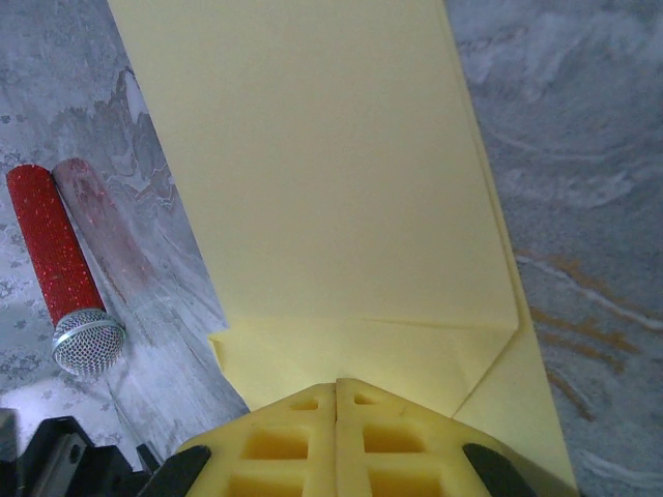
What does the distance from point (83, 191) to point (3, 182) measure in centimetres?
38.0

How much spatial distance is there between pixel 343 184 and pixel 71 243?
373 millimetres

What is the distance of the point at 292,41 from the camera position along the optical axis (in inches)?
2.84

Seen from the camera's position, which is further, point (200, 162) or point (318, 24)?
point (200, 162)

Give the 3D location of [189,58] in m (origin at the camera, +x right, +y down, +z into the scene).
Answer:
(-0.037, -0.050, 0.104)

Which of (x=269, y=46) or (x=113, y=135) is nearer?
(x=269, y=46)

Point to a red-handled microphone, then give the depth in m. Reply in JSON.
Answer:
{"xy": [64, 274], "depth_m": 0.337}

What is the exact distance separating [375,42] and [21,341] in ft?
2.305

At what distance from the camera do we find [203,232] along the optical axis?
131 mm

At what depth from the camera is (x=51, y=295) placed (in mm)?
327

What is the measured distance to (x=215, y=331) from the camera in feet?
0.512

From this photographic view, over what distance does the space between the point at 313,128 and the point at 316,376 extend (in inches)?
2.38

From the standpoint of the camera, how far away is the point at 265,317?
11.4cm

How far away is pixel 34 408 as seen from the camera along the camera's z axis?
58.3 cm

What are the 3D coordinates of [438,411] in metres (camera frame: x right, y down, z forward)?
(0.019, 0.029, 0.073)

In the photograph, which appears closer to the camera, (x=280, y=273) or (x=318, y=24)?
(x=318, y=24)

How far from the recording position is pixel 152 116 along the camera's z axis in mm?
136

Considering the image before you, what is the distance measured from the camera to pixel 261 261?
0.107 metres
